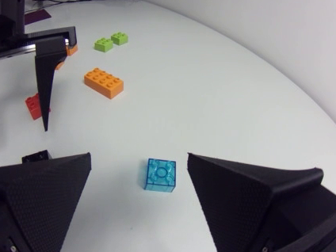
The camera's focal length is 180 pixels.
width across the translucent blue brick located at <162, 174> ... 3 cm
